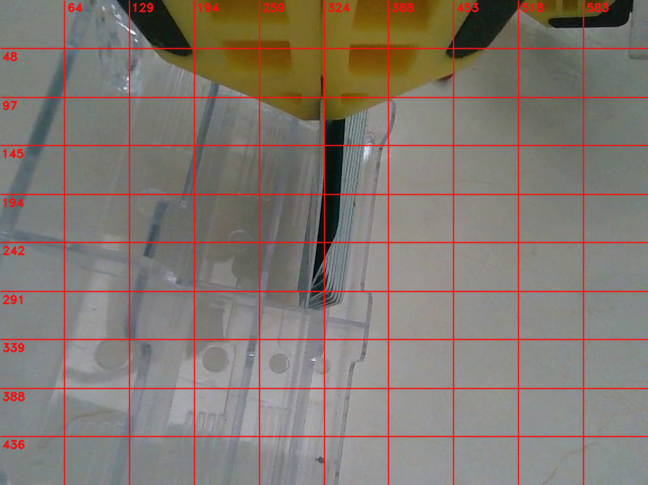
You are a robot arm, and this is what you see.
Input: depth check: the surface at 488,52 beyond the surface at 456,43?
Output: Yes.
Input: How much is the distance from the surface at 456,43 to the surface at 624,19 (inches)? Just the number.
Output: 8.6
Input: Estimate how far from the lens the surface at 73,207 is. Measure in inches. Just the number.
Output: 6.5
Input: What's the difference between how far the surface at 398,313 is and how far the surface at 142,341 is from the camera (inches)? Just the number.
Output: 1.0
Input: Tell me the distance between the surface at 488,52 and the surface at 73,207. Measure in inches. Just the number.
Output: 9.6
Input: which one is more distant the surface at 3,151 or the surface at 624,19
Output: surface at 624,19
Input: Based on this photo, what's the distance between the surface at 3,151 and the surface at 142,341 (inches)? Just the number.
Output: 3.5
